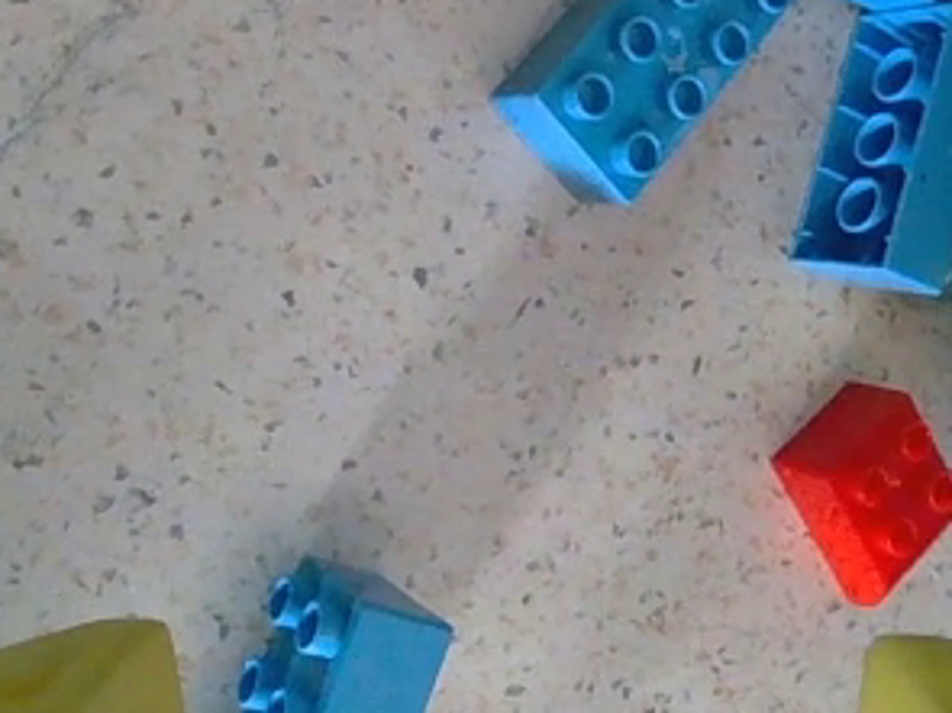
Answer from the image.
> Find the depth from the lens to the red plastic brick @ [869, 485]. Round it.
~29 cm
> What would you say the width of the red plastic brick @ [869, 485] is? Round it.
~3 cm
